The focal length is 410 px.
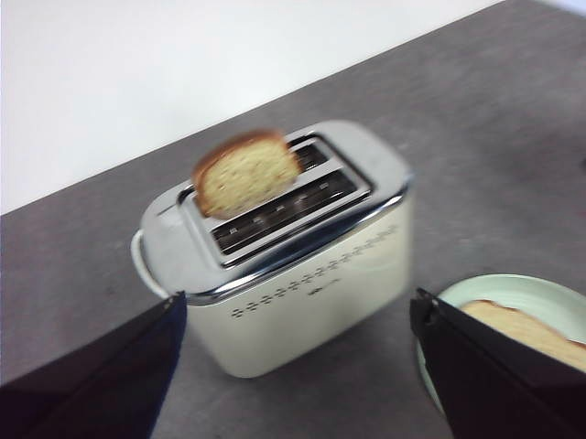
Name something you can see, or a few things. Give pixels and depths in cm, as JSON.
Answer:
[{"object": "dark slice", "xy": [245, 172], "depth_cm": 39.2}]

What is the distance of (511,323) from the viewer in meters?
0.44

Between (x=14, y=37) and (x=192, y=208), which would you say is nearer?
(x=192, y=208)

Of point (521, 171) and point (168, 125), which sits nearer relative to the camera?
point (521, 171)

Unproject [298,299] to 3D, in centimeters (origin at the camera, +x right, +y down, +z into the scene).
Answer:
(-0.2, 7.2, 37.8)

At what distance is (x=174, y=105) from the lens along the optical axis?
75.8 centimetres

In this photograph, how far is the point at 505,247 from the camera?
52.4 cm

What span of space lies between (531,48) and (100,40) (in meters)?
0.78

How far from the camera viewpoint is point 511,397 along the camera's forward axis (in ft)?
0.27

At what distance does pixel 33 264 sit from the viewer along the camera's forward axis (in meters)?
0.65

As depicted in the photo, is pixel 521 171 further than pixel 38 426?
Yes

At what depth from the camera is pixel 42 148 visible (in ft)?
2.30

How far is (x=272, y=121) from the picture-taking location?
0.79 m

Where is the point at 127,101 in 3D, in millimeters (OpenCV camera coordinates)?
(-295, -205, 717)

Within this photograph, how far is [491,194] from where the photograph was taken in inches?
23.05

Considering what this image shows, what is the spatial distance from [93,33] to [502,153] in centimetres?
64.4

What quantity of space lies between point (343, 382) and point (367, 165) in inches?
9.31

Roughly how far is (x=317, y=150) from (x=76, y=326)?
40.6cm
